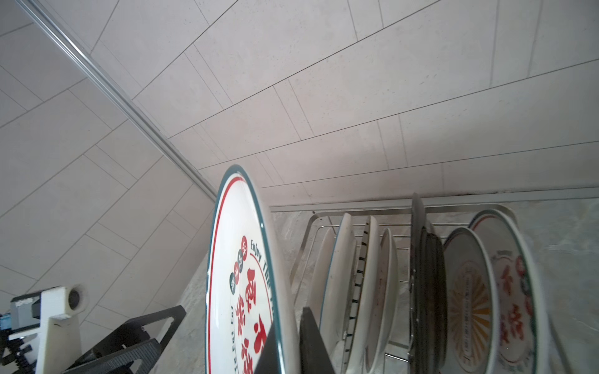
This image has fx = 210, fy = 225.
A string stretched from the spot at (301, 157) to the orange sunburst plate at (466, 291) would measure 41 cm.
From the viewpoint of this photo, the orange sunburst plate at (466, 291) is 25 cm away.
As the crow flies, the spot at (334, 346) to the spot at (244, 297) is 15 cm.
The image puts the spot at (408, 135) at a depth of 41 cm.
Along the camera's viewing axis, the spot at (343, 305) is 25 cm out.
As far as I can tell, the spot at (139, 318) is 28 cm from the camera.
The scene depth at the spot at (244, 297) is 16 cm.
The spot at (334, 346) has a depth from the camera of 25 cm.
